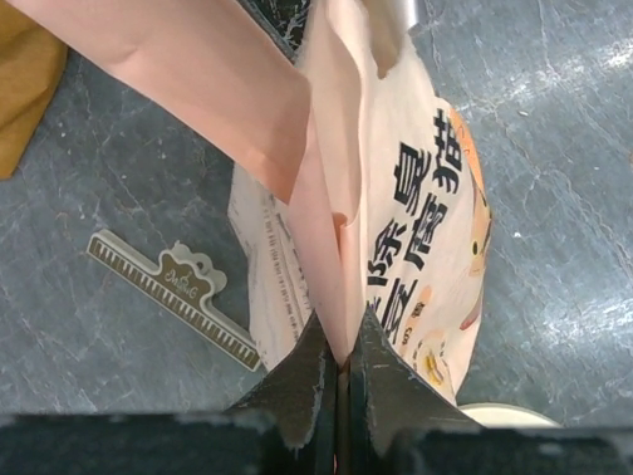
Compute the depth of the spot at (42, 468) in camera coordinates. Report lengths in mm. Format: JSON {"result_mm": 33}
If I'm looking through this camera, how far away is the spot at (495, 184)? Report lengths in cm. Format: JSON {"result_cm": 35.4}
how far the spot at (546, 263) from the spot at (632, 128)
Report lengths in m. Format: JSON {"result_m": 0.103}
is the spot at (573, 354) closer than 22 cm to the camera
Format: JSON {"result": false}
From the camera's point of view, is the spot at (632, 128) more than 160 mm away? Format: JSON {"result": true}
